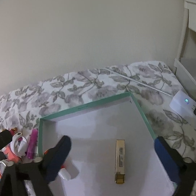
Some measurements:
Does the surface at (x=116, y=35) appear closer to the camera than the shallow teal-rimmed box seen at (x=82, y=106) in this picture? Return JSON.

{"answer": false}

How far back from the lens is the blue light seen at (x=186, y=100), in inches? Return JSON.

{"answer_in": 8.0}

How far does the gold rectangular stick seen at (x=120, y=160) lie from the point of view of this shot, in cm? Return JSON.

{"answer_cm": 16.3}

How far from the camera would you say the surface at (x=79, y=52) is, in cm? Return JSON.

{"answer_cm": 36.2}

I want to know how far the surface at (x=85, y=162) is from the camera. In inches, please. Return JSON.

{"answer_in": 7.4}

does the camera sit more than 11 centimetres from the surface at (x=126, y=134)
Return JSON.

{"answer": true}

